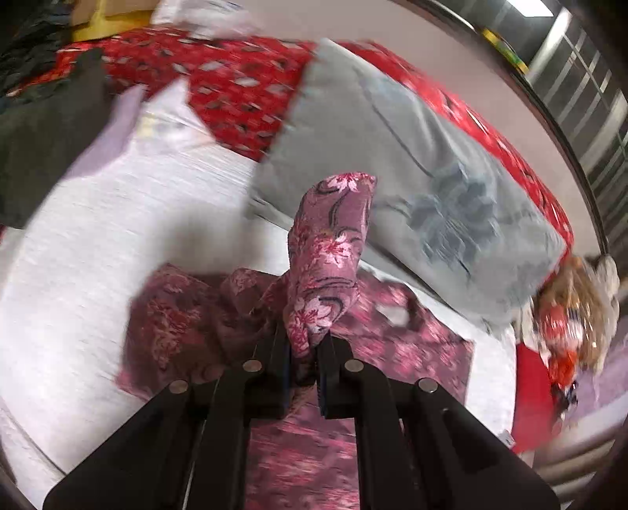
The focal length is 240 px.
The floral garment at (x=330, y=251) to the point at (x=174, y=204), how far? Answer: 29.0 centimetres
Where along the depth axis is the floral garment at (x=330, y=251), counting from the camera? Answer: 8.9 centimetres
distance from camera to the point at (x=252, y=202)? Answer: 33.2 centimetres
